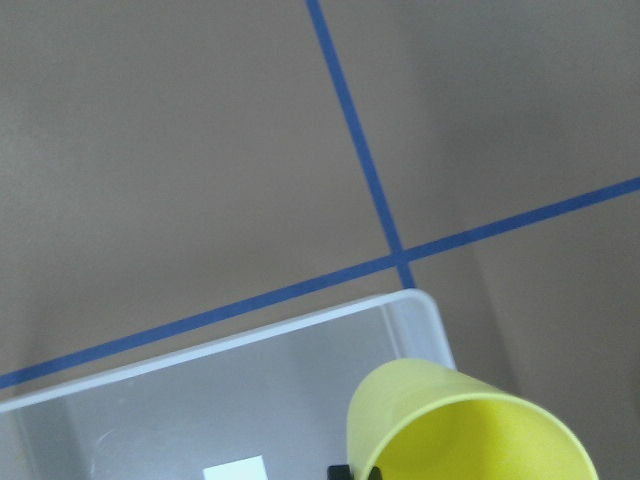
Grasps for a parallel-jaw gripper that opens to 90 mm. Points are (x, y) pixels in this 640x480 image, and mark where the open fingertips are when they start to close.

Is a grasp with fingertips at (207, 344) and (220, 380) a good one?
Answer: No

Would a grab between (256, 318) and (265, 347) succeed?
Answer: Yes

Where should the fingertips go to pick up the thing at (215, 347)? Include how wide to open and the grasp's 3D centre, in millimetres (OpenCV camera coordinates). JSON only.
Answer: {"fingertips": [[242, 318], [253, 354]], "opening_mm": 29, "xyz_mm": [-54, 70, 348]}

